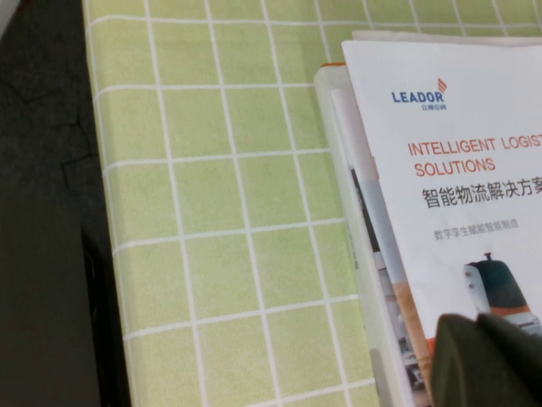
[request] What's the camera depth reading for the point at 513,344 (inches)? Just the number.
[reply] 3.8
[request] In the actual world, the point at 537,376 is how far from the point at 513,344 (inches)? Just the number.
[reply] 0.4
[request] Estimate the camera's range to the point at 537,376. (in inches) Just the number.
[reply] 3.4
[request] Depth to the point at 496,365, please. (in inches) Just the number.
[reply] 3.5
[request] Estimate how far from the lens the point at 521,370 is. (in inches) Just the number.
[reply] 3.5
